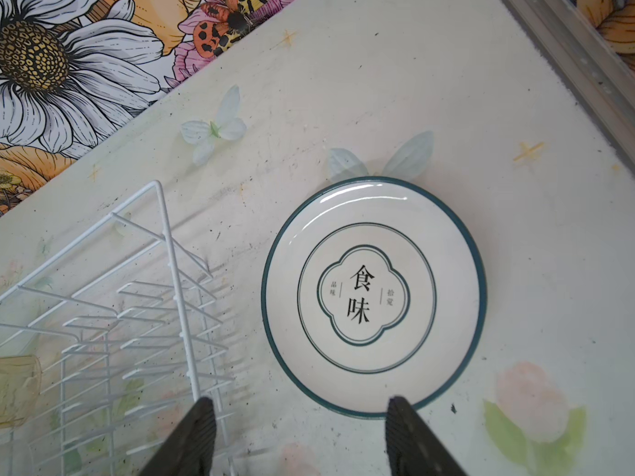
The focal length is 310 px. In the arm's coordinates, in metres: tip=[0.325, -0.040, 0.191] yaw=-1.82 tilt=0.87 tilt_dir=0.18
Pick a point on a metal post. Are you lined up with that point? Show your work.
Metal post: at (610, 67)
Where the gripper would land if it went straight down: (388, 369)
Offset right in the picture ≈ 0.204 m
Offset up in the picture ≈ 0.240 m
Picture right, in the arm's axes = (cos(yaw), sin(yaw)) = (cos(-1.82), sin(-1.82)) = (-0.247, -0.969)
Picture up, in the arm's axes = (-sin(yaw), cos(yaw)) = (0.969, -0.247)
Move = offset right * picture right + offset up * picture up = 0.204 * (-0.247, -0.969) + 0.240 * (0.969, -0.247) = (0.182, -0.257) m
Goal = tip + move = (0.325, -0.040) + (0.182, -0.257) = (0.507, -0.297) m
Length of the move = sqrt(0.182^2 + (-0.257)^2) = 0.315 m
Lined up (within 0.02 m)? 0.315 >= 0.02, so no
